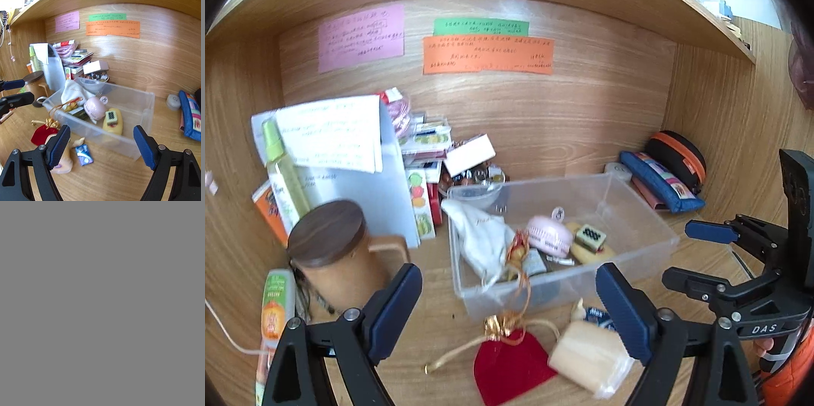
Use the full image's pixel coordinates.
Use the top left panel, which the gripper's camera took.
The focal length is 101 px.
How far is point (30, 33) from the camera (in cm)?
31.0
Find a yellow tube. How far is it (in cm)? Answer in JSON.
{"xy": [114, 125], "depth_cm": 23.1}
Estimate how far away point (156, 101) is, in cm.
34.5
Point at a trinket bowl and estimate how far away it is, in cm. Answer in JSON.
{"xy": [98, 76], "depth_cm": 36.3}
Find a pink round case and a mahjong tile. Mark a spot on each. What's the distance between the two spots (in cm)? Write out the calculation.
Pink round case: pixel (94, 107), depth ≈ 24.1 cm
Mahjong tile: pixel (111, 116), depth ≈ 23.3 cm
Difference in the image plane ≈ 4.3 cm
Depth difference = 24.1 − 23.3 = 0.8 cm
Distance = √(difference in the image plane² + depth difference²) = √(4.3² + 0.8²) = 4.4 cm
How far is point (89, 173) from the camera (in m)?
0.17
